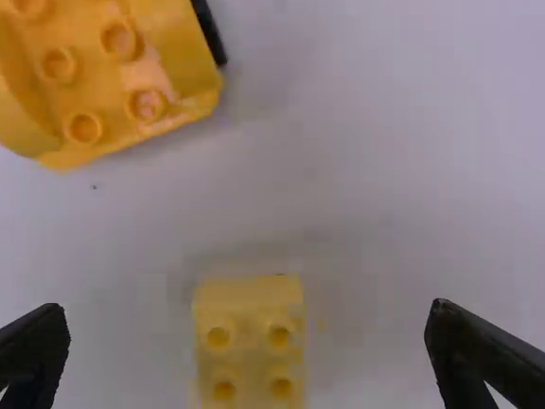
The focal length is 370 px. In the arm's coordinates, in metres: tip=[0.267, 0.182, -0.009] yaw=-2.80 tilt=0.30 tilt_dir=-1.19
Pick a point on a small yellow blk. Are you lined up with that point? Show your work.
Small yellow blk: at (250, 344)
Going straight down, the gripper lands at: (246, 313)
Gap right in the image ≈ 0.001 m
Gap up in the image ≈ -0.008 m
Image right, in the arm's axes = (cos(yaw), sin(yaw)) = (cos(-2.80), sin(-2.80)) = (-0.942, -0.335)
Image up, in the arm's axes = (-sin(yaw), cos(yaw)) = (0.335, -0.942)
Move = gap right * image right + gap up * image up = 0.001 * (-0.942, -0.335) + (-0.008) * (0.335, -0.942) = (-0.004, 0.007) m
Goal = tip + move = (0.267, 0.182) + (-0.004, 0.007) = (0.263, 0.189) m
Length of the move = sqrt((-0.004)^2 + 0.007^2) = 0.008 m
Lined up (within 0.02 m)? 0.008 < 0.02, so yes
